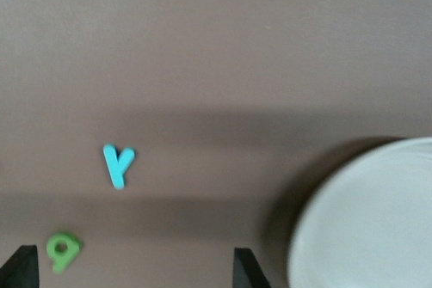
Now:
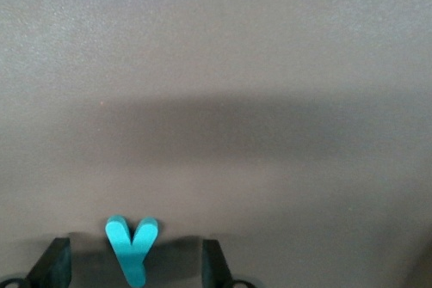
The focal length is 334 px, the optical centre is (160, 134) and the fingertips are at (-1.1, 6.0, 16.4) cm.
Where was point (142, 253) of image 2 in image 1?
[123, 167]
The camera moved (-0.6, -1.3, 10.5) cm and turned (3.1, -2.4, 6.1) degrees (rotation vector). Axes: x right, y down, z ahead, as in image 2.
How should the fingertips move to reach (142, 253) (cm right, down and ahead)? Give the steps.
Match in image 1: (123, 167)
Lens distortion: small
With the camera's turn undone = (123, 167) rotated by (-3.1, 2.4, -6.1) degrees = (142, 188)
Parallax in y = 188 - 253 = -65 px
Pixels from centre = 188 - 134 = 54 px
Depth = (focal length * move down - pixels from centre * move ahead) / parallax = (334 * (-1.3) - 54 * 10.5) / (-65) = (-434.2 - 567) / (-65) = -1001.2 / (-65) = 15.4 cm
Right of the camera = (x - centre x) * depth / focal length = (142 - 160) * 15.4 / 334 = -0.8 cm
Down from the camera = (y - centre y) * depth / focal length = (253 - 134) * 15.4 / 334 = 5.5 cm
From the fingertips = (right, down, depth) - fingertips = (-0.8, 5.5, 15.4) - (-1.1, 6.0, 16.4) = (0.3, -0.5, -1.0) cm
Between the fingers? yes
